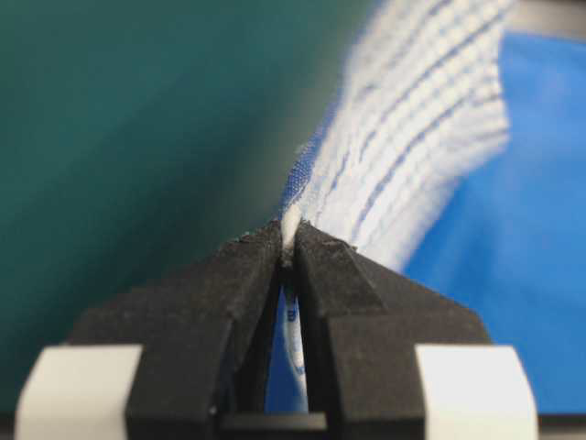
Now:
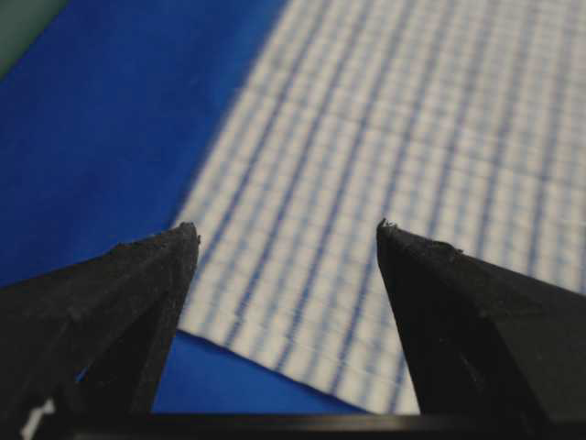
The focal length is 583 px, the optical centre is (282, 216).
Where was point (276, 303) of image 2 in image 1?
out of view
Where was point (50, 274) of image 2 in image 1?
on the gripper
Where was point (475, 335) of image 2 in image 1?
on the gripper
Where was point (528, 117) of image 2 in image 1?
out of view
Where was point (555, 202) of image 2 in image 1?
out of view
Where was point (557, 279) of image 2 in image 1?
out of view
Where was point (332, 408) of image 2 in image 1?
out of view
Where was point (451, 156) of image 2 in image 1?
out of view
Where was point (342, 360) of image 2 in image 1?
out of view
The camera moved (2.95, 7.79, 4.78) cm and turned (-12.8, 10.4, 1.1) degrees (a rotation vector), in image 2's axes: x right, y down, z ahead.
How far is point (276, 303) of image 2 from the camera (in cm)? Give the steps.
Same point in image 1: out of view, so can't triangulate
Depth: about 29.2 cm
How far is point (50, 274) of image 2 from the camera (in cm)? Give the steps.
Same point in image 1: it moves with the camera, so can't triangulate
Depth: about 11.4 cm
